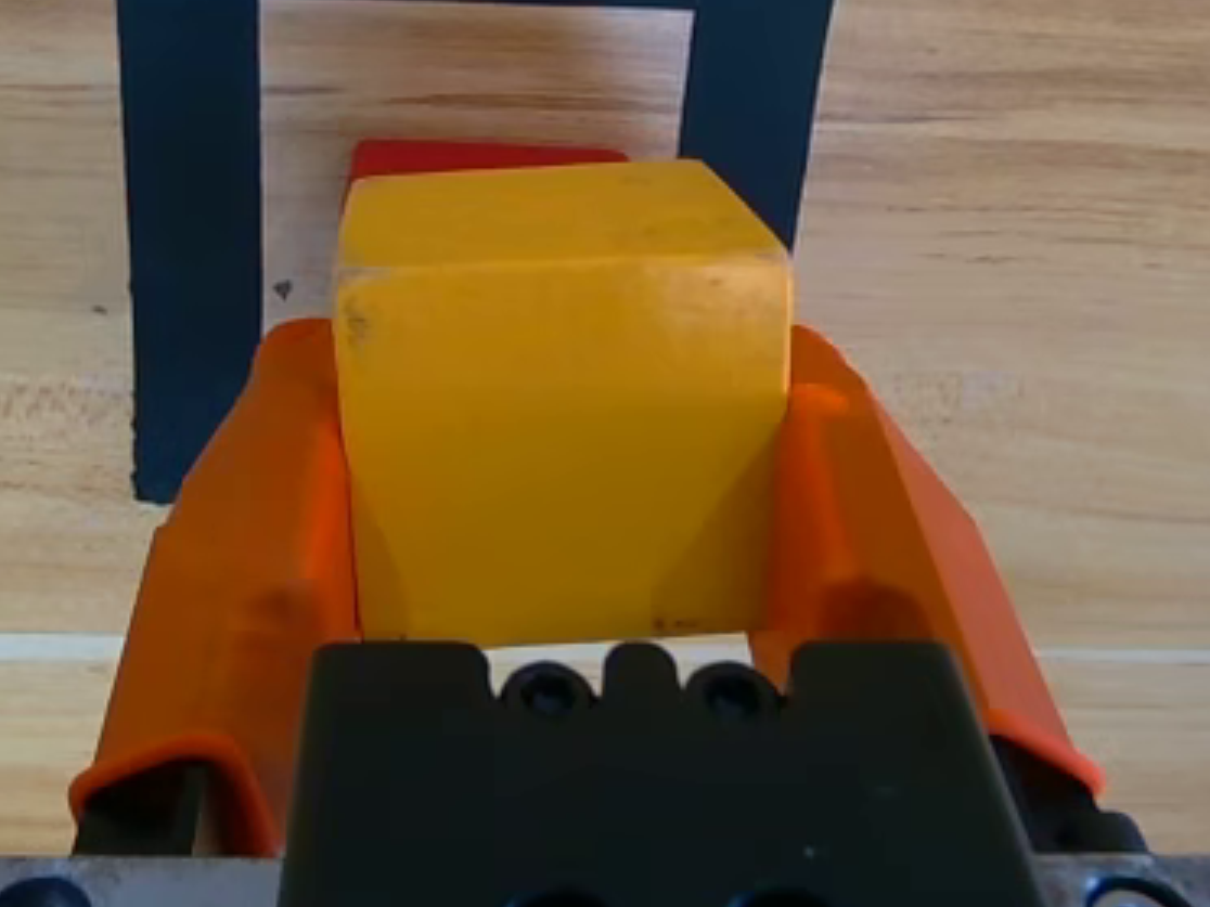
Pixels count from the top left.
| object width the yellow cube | 0.04 metres. |
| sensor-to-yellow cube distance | 0.11 metres. |
